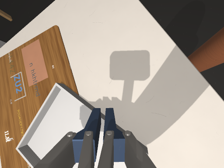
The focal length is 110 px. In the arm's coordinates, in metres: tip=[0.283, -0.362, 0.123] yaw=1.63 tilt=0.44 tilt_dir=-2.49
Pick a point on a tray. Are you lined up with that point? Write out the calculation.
Tray: pixel (58, 124)
Spot straight below the gripper: (113, 110)
Offset right in the picture ~ -0.114 m
Offset up in the picture ~ -0.027 m
Picture right, in the arm's axes = (cos(yaw), sin(yaw)) = (cos(1.63), sin(1.63)) = (-0.059, 0.998)
Picture up, in the arm's axes = (-sin(yaw), cos(yaw)) = (-0.998, -0.059)
Move = offset right * picture right + offset up * picture up = -0.114 * (-0.059, 0.998) + (-0.027) * (-0.998, -0.059) = (0.034, -0.112) m
New position = tip + move = (0.283, -0.362) + (0.034, -0.112) = (0.317, -0.474) m
Distance to move = sqrt(0.034**2 + (-0.112)**2) = 0.117 m
Lined up (within 0.02 m)? 0.117 >= 0.02, so no
